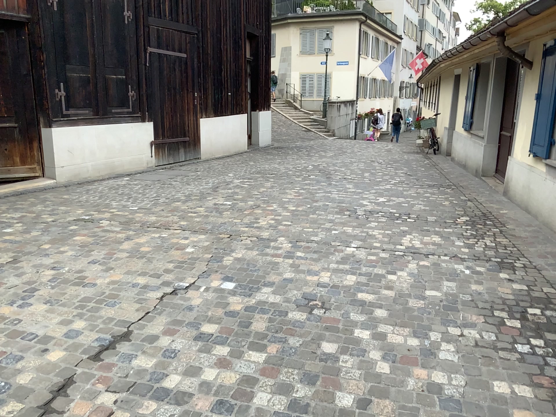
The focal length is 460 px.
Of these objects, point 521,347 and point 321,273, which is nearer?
point 521,347

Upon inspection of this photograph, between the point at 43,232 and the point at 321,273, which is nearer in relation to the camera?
the point at 321,273

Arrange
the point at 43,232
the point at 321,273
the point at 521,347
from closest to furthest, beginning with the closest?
the point at 521,347 → the point at 321,273 → the point at 43,232

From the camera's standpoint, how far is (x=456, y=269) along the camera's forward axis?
11.9 feet

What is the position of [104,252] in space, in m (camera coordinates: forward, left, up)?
(4.00, 1.46, -0.37)

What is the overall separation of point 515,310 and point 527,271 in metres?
0.81

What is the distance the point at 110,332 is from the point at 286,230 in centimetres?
228

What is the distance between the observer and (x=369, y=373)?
7.50 ft

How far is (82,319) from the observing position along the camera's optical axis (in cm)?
282

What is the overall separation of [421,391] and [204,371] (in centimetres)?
105

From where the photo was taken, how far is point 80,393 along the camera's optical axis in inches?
84.1

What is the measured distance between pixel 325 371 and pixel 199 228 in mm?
2676

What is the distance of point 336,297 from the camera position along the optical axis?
10.2 ft

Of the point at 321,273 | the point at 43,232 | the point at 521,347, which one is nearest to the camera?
the point at 521,347

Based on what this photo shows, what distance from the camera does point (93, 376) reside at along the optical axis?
227 cm

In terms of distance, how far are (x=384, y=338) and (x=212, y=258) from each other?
171cm

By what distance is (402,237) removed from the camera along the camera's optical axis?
4.47 m

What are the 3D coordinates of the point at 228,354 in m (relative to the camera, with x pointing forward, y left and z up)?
(2.46, 0.24, -0.77)

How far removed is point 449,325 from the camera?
273 centimetres

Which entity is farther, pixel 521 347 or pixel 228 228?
pixel 228 228

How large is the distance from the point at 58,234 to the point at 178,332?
7.95 ft

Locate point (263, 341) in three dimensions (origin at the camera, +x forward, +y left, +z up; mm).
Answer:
(2588, 59, -740)

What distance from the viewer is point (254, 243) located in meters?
4.22
